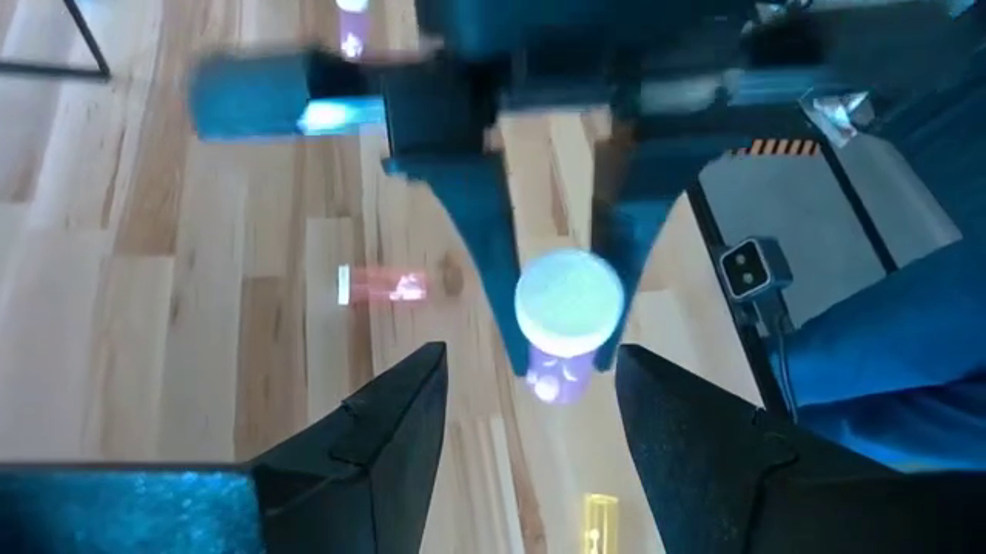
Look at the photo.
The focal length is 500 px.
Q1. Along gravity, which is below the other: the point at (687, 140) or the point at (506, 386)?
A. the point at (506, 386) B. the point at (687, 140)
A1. A

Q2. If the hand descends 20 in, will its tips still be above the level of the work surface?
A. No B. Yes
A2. A

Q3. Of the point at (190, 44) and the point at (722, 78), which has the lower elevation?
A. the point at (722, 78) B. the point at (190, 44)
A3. B

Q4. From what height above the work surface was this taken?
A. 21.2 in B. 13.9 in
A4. B

